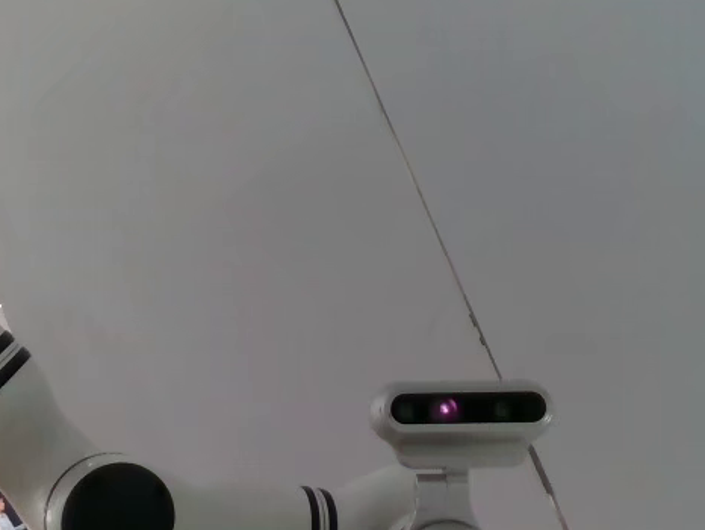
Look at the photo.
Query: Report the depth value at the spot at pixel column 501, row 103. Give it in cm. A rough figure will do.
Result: around 86 cm
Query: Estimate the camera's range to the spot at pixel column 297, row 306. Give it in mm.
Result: around 856 mm
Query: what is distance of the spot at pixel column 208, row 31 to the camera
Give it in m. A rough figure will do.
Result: around 0.88 m
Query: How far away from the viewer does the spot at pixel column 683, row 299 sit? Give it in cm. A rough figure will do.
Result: around 84 cm
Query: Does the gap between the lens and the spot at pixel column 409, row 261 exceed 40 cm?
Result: yes
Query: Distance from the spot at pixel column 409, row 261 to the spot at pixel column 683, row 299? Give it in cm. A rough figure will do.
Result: around 25 cm
